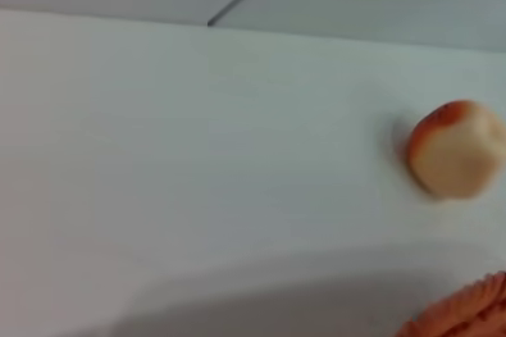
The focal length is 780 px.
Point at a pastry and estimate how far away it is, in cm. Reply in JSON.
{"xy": [461, 147], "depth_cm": 45.2}
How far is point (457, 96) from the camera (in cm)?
55.7
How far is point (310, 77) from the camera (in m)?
0.447
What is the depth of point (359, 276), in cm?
38.0
